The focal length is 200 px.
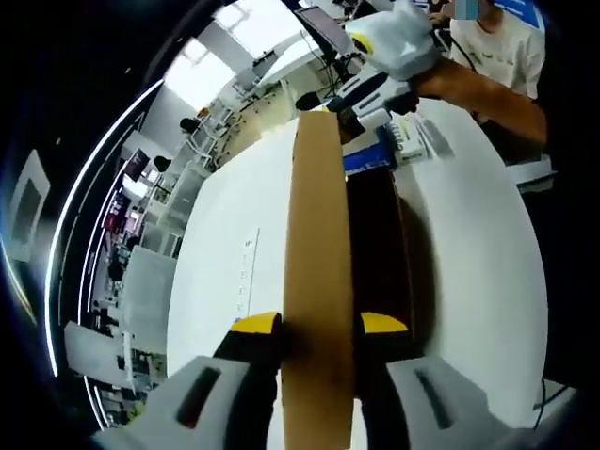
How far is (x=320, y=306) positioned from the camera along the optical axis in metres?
0.109

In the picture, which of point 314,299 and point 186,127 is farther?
point 186,127

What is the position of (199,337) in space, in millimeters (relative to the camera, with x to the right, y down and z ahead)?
(-327, 353, 498)

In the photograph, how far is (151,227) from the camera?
6.069 ft

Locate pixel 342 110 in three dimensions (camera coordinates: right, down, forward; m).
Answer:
(0.051, -0.143, 0.215)

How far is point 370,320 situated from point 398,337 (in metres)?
0.022

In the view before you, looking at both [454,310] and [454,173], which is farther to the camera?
[454,173]

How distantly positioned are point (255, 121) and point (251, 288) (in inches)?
153.09

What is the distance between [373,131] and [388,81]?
137mm

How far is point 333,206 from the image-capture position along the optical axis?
0.138 meters

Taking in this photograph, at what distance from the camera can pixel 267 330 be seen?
0.299 ft

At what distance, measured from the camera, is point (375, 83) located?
0.174m

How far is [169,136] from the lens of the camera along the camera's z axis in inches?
174.29

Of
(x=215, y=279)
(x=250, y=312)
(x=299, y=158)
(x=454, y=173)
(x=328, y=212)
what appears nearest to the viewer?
(x=328, y=212)

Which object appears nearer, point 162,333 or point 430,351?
point 430,351

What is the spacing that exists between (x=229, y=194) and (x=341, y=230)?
686mm

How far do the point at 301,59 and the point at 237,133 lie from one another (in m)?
2.854

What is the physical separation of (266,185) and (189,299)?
499 millimetres

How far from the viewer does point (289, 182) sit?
0.524 meters

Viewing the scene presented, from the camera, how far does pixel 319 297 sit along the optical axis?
111 millimetres

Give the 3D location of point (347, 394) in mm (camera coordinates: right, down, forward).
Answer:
(25, 96, 79)

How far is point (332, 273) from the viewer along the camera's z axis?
117mm

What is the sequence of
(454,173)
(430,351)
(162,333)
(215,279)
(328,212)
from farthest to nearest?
1. (162,333)
2. (215,279)
3. (454,173)
4. (430,351)
5. (328,212)
